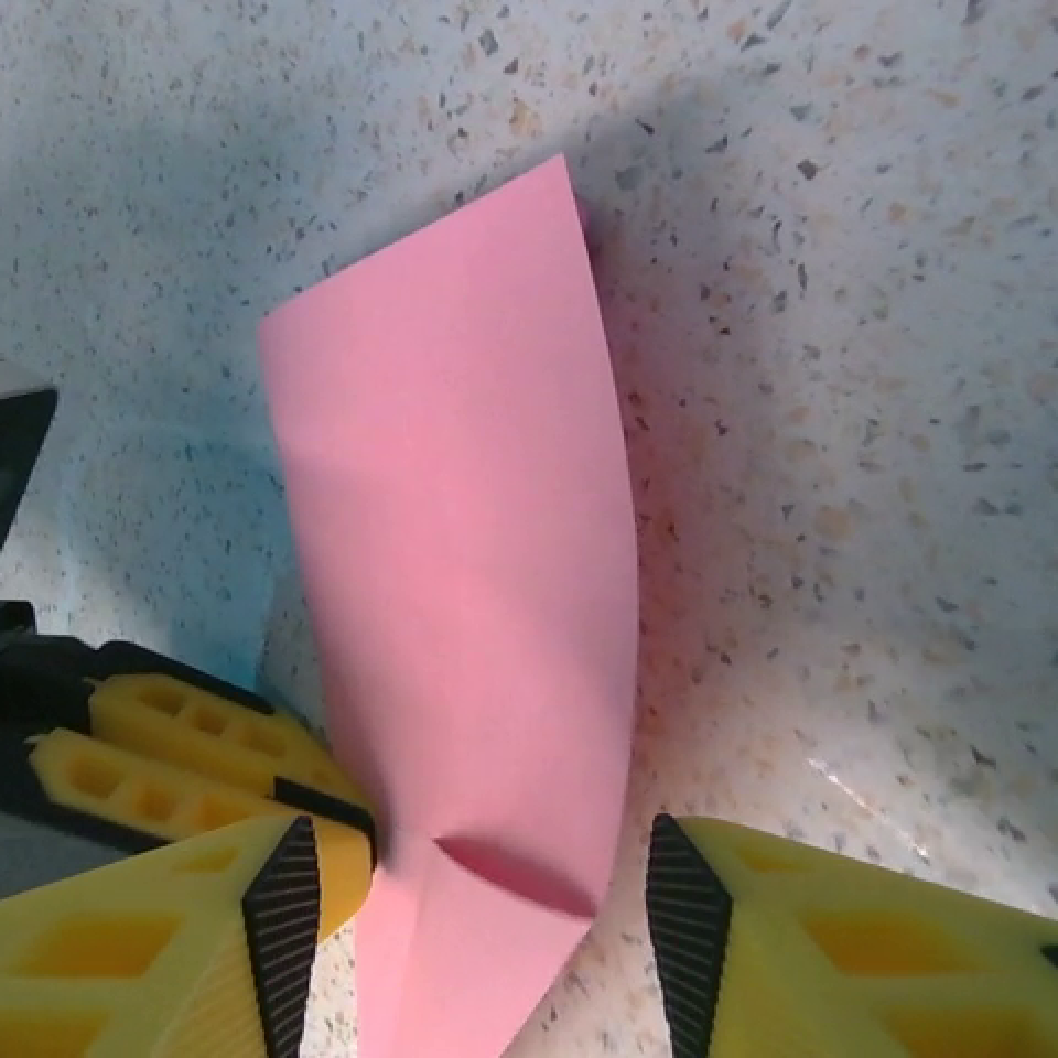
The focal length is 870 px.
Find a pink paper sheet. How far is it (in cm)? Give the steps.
Pixel: (439, 384)
Edges: (419, 234), (530, 1015)
Apparent size = √((530 - 419)² + (1015 - 234)²) = 789 px
Real size ≈ 13.6 cm
Depth = focal length × real size / apparent size = 870 × 13.6 / 789 = 15.0 cm
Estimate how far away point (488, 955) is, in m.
0.156
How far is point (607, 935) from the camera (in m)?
0.139
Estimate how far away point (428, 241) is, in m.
0.150
